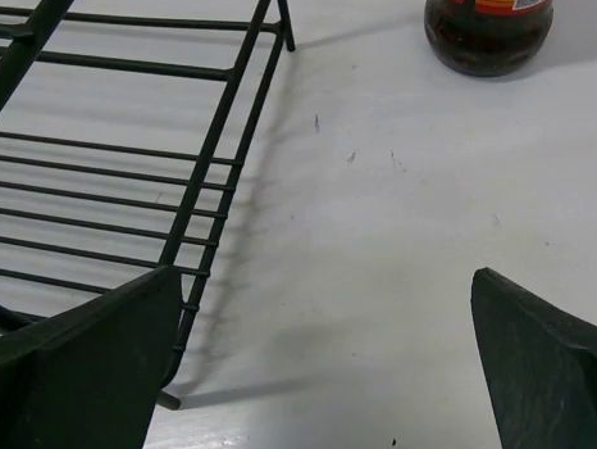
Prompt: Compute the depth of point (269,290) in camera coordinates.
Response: approx. 221 millimetres

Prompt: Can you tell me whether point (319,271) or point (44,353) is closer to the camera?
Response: point (44,353)

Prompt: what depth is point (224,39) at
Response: approx. 297 millimetres

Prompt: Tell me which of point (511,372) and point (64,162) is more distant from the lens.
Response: point (64,162)

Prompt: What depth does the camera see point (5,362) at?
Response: approx. 83 millimetres

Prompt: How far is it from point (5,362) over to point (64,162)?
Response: approx. 205 millimetres

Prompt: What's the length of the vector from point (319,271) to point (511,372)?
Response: approx. 119 millimetres

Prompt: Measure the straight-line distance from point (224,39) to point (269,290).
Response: approx. 160 millimetres

